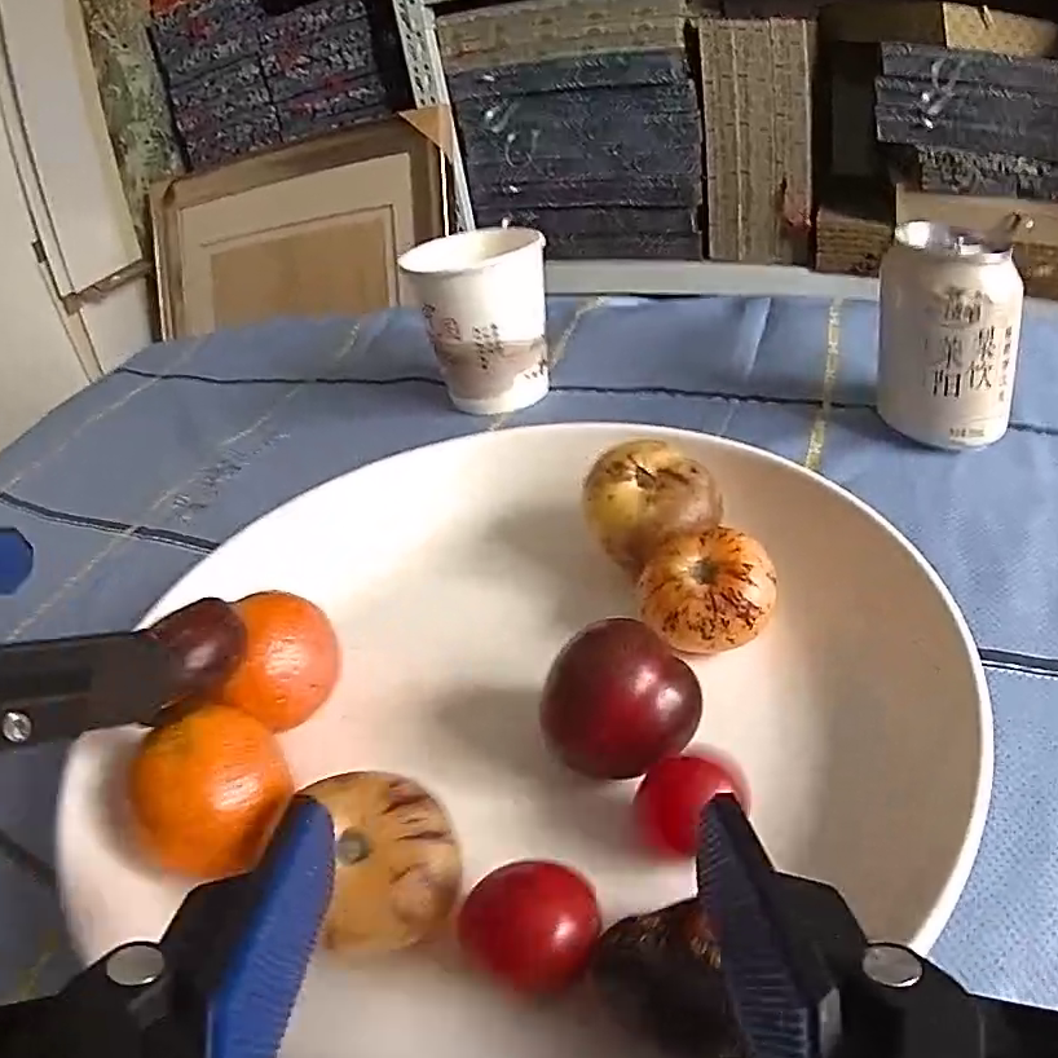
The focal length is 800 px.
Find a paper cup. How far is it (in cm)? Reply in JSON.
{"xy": [474, 286], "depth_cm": 35.2}
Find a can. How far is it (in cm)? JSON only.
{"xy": [948, 286], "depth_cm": 26.5}
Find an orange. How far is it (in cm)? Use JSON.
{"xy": [207, 781], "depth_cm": 18.2}
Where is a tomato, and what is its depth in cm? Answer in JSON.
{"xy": [530, 916], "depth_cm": 15.5}
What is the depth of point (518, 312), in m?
0.37
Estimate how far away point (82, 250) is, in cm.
125.0
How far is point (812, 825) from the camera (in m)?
0.19
